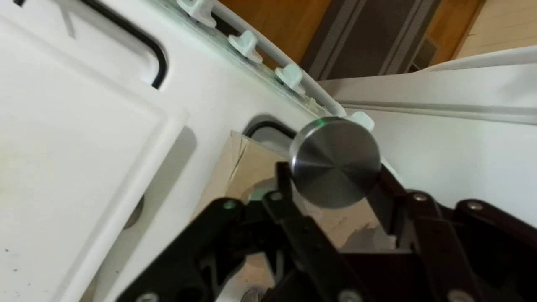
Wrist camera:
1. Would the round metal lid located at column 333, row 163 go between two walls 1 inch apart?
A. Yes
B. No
B. No
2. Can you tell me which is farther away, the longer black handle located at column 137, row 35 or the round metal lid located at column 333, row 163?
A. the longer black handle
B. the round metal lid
A. the longer black handle
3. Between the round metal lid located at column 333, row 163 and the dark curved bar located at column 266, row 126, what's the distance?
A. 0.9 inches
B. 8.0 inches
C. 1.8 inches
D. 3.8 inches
B. 8.0 inches
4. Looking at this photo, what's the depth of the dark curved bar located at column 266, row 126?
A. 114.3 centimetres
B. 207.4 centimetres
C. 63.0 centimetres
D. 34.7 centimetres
D. 34.7 centimetres
